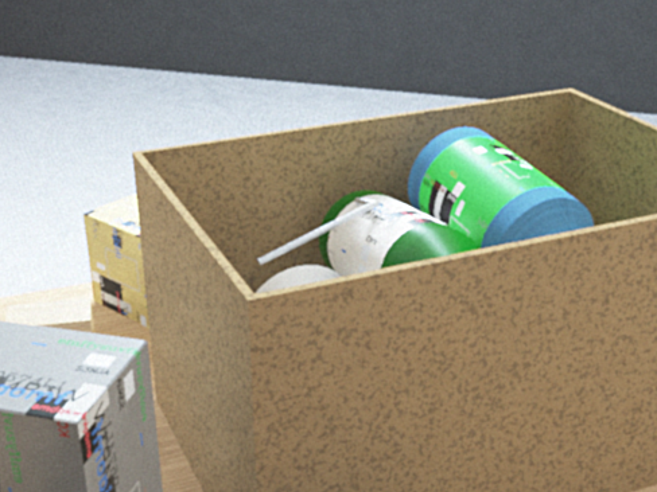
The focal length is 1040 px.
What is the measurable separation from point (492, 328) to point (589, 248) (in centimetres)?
6.0

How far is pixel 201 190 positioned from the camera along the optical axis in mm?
618

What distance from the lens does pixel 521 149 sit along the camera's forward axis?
0.701 m

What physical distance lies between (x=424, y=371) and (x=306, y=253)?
19.9 centimetres

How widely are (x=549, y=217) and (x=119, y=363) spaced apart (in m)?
0.256

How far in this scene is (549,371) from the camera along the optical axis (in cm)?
51.6

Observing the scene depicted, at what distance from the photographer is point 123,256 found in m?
0.744

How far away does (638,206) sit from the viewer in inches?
25.62

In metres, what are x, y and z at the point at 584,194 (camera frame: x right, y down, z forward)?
(0.172, -0.035, 0.701)

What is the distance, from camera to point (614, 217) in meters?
0.675

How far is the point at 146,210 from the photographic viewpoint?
0.588 meters

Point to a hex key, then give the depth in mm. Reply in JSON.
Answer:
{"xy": [349, 217], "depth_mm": 592}

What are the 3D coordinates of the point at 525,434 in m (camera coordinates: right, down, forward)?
(0.101, 0.097, 0.527)

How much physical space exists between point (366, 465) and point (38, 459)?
0.169 m

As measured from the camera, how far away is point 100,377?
1.305 ft
